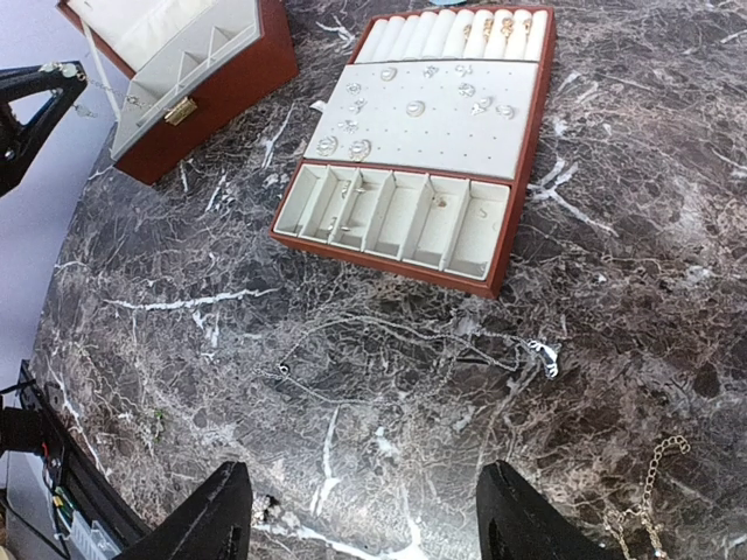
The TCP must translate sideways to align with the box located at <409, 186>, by 3 cm to the right.
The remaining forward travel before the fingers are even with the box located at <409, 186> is 18 cm.
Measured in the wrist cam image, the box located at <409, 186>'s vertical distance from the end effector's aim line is 4 cm up.
